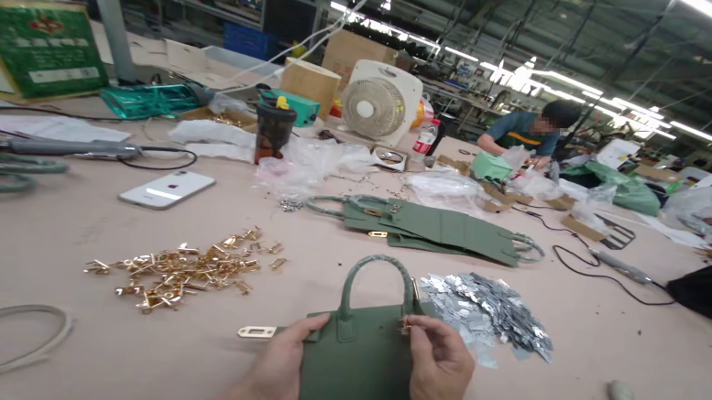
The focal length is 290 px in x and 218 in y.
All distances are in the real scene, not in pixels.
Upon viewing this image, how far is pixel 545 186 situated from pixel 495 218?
498mm

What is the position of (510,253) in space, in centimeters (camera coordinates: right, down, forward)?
(39.7, 18.4, 67.2)

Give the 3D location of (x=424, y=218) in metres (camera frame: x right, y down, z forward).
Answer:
(0.176, 0.064, 0.704)

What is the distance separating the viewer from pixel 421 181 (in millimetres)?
898

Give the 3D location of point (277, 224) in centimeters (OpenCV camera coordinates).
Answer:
(-14.8, 6.5, 59.8)

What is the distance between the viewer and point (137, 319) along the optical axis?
389 millimetres

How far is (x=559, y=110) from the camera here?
4.786 ft

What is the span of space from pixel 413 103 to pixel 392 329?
39.01 inches

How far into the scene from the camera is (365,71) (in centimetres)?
107.8

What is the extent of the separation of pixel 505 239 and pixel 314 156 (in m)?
0.585

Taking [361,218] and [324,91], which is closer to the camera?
[361,218]

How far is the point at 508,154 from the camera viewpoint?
1.121 metres

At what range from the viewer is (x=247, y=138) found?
2.632 feet

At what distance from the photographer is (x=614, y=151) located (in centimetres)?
191.2

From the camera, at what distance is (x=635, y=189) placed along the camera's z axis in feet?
4.758

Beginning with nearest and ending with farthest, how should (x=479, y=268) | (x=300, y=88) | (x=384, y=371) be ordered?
(x=384, y=371), (x=479, y=268), (x=300, y=88)

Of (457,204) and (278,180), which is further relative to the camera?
(457,204)

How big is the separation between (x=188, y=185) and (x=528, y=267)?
809 millimetres

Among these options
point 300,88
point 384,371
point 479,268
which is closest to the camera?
point 384,371

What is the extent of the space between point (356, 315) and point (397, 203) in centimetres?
43.8

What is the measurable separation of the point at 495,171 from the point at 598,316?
0.673 m

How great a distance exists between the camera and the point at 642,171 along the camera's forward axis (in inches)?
77.16
